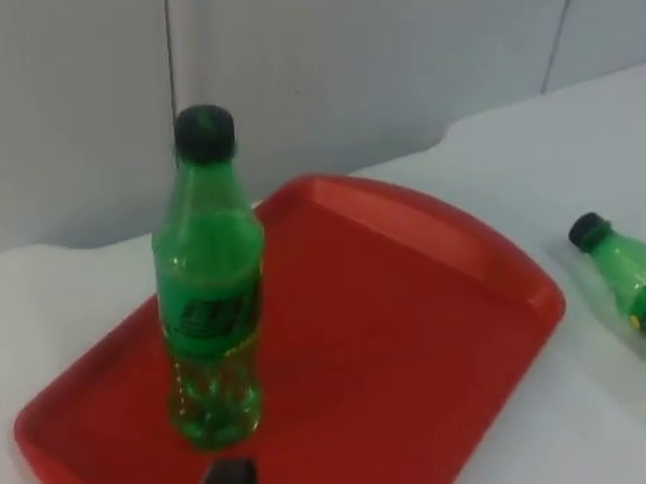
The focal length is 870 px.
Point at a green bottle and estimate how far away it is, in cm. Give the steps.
Pixel: (209, 243)
Edge pixels: (156, 277), (260, 277)
Apparent size = 260 - 156 = 104 px
True size ≈ 5.7 cm
Depth = focal length · true size / apparent size = 870 · 5.7 / 104 = 47.7 cm
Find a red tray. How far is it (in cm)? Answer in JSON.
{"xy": [409, 316], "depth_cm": 67.0}
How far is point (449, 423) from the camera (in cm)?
59.7
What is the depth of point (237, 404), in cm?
55.4
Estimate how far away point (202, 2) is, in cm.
64.3
